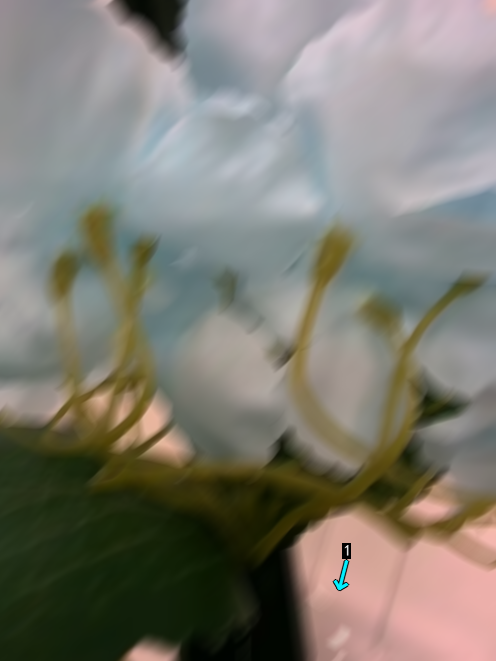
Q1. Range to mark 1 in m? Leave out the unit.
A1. 0.26

